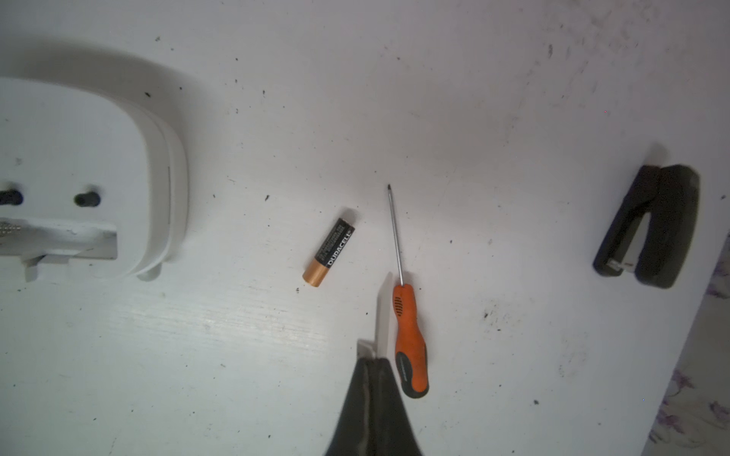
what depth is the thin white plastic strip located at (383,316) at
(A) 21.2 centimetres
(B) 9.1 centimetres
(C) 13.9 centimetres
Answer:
(A) 21.2 centimetres
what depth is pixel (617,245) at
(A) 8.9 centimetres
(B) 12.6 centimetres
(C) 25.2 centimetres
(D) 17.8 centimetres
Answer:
(C) 25.2 centimetres
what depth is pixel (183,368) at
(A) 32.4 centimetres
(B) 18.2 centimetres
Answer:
(B) 18.2 centimetres
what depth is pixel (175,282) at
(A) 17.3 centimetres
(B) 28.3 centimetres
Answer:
(A) 17.3 centimetres
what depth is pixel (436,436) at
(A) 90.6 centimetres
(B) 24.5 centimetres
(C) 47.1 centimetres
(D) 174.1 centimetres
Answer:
(B) 24.5 centimetres
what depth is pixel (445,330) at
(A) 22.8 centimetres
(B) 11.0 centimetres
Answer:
(A) 22.8 centimetres
